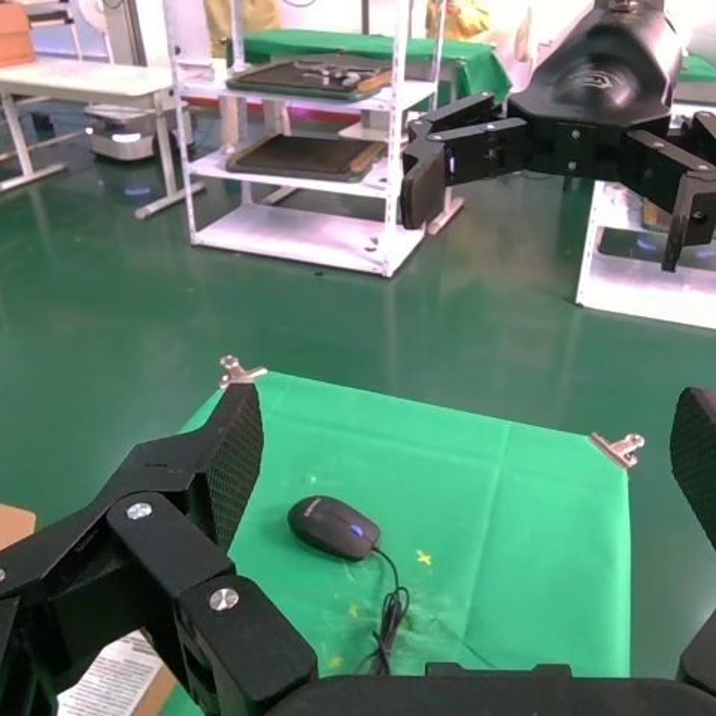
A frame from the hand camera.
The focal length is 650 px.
Question: Could a parallel gripper set to 0.9 inches close around the mouse?
A) Yes
B) No
Answer: B)

Question: How long would the mouse be if I held it up to a ruler?
A) 2.2 inches
B) 3.9 inches
Answer: B)

